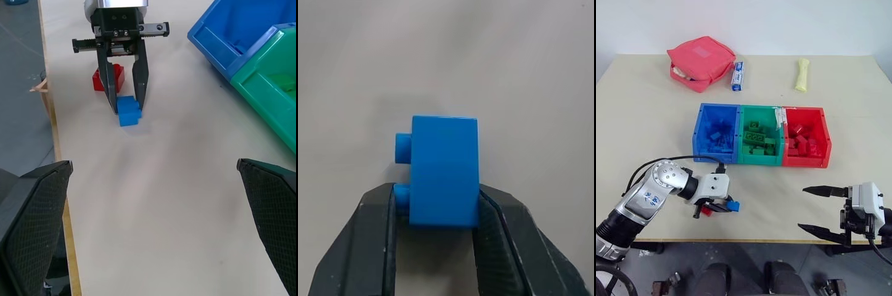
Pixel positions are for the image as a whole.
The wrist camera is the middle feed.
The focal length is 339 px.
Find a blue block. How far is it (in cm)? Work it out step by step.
Location: (443, 170)
Edges: (435, 226), (438, 116)
Size in pixels = √((438 - 435)² + (226 - 116)²) = 110 px
Actual size ≈ 2.9 cm
Distance = focal length × actual size / size in pixels = 339 × 2.9 / 110 = 8.9 cm
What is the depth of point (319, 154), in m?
0.116
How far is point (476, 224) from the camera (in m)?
0.085
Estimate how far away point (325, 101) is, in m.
0.122
